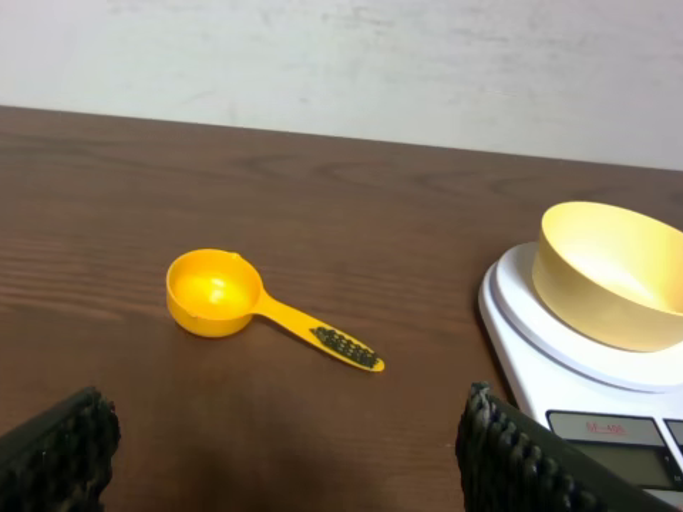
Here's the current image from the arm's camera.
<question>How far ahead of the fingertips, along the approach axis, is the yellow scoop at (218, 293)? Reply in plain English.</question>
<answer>The yellow scoop at (218, 293) lies ahead of the gripper tips, along the gripper axis, by 213 mm.</answer>
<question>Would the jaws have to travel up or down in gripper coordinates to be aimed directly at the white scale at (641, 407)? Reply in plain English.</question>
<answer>For pointing at the white scale at (641, 407), the required vertical shift in the gripper frame is down.</answer>
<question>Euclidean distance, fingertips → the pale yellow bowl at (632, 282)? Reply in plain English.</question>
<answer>The gap between the jaw tips and the pale yellow bowl is about 354 mm.</answer>
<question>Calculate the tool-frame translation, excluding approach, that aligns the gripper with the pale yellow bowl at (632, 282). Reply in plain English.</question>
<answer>In the end effector's frame, pointing the fingers straight at the pale yellow bowl at (632, 282) calls for a shift of 254 mm right and 95 mm down.</answer>
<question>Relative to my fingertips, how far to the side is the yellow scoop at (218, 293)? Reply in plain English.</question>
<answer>In the left-right direction, the yellow scoop at (218, 293) is displaced from the claw by 52 mm left.</answer>
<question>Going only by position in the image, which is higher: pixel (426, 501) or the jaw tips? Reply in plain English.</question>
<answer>In the image, the jaw tips appear higher than pixel (426, 501).</answer>
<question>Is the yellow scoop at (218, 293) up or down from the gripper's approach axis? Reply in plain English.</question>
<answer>For pointing at the yellow scoop at (218, 293), the required vertical shift in the gripper's frame is down.</answer>
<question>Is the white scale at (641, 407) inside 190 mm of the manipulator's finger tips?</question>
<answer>No</answer>
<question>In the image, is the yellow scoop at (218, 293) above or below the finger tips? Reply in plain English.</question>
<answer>In the image, the yellow scoop at (218, 293) is above the finger tips.</answer>
